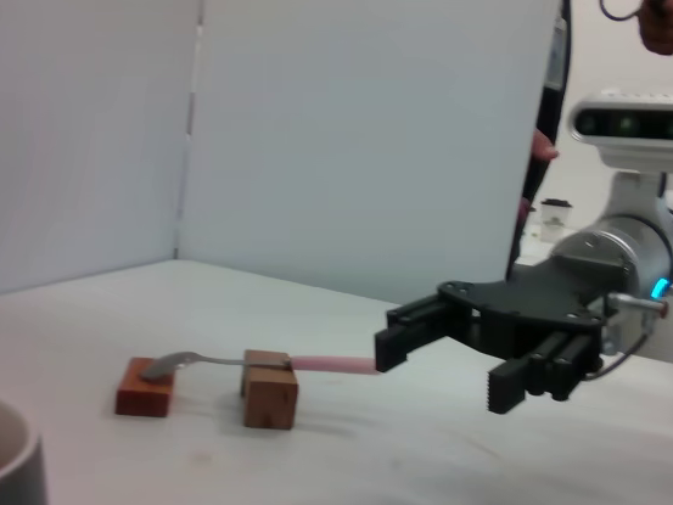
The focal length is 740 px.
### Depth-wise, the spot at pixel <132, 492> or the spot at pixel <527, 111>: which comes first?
The spot at pixel <132, 492>

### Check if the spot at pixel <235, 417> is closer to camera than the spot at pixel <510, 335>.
No

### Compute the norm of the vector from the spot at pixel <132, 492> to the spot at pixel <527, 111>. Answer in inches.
24.2 inches

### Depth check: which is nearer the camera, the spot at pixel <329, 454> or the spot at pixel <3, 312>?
The spot at pixel <329, 454>

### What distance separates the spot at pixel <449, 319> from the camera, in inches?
14.7 inches

